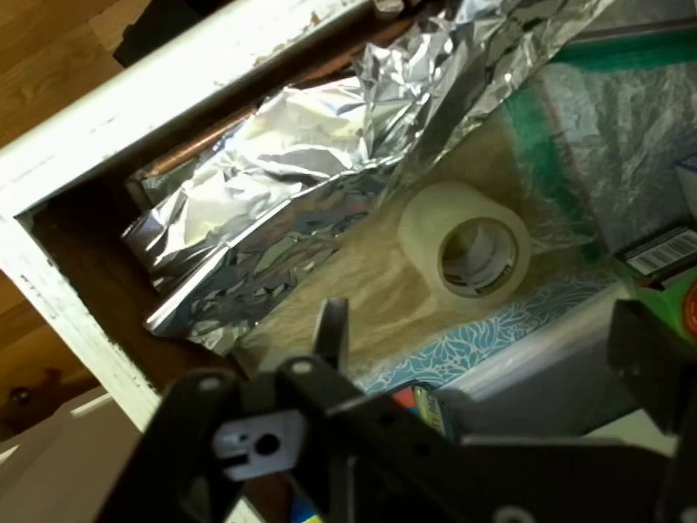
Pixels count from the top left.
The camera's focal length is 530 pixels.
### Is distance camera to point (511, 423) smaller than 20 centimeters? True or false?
false

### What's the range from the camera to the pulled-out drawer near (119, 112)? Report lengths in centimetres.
20.8 centimeters

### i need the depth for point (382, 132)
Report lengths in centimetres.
26.7 centimeters

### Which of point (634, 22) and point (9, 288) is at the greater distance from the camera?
point (9, 288)

